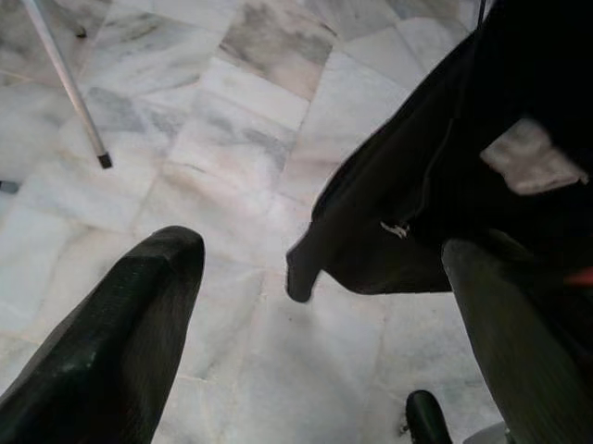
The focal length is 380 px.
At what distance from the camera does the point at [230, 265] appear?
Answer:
~794 millimeters
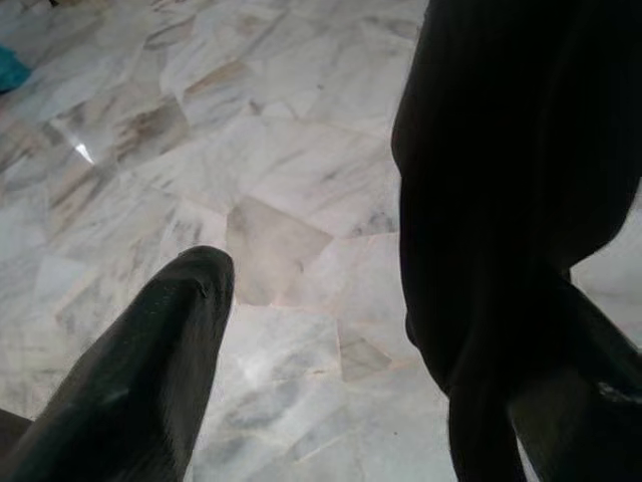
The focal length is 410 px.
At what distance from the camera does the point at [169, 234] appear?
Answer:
~1140 millimeters
